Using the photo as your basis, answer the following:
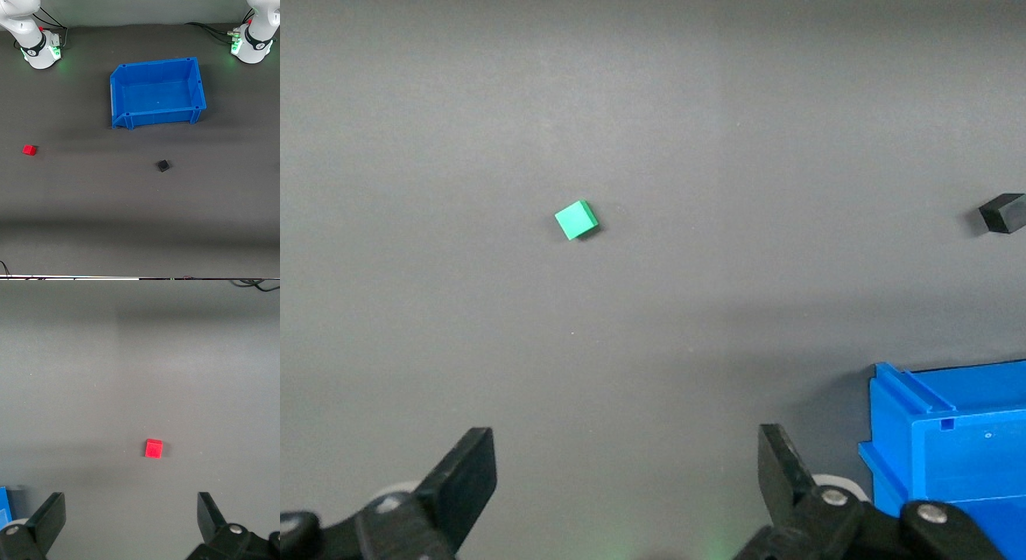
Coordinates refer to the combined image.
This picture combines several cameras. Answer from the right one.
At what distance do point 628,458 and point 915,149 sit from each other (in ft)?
1.812

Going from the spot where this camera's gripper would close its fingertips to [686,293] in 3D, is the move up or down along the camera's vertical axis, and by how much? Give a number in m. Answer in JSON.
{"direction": "up", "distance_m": 0.051}

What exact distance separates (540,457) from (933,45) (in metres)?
0.731

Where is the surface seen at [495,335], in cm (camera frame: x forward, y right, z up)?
(61.1, -21.7, -6.8)

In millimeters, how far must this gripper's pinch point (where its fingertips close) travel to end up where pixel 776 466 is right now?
59

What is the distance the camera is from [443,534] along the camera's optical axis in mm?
119

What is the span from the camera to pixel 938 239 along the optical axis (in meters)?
0.568

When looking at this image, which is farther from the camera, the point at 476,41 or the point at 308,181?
the point at 308,181

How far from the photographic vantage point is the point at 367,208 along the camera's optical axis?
584mm

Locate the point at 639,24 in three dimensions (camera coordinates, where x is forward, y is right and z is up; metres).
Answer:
(0.532, -0.020, 0.308)

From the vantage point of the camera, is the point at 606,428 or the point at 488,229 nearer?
the point at 488,229

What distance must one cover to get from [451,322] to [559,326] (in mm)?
147

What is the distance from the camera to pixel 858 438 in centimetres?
62.2

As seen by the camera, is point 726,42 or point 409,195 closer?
point 726,42

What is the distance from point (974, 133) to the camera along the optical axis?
543 millimetres

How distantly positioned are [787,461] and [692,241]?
18.40 inches

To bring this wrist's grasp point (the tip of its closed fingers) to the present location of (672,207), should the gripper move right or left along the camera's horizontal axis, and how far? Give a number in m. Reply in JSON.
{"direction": "right", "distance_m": 0.031}

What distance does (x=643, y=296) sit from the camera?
595 mm

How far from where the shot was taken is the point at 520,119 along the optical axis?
21.96 inches

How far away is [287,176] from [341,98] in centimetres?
12.7

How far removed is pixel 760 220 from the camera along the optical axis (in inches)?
22.48

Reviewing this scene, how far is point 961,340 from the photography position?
0.591m

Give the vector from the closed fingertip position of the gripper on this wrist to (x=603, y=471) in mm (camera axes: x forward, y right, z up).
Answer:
(480, -66, -205)

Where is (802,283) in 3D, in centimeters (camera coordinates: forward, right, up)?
(58.5, 18.9, 0.1)

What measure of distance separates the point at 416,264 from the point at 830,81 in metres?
0.572
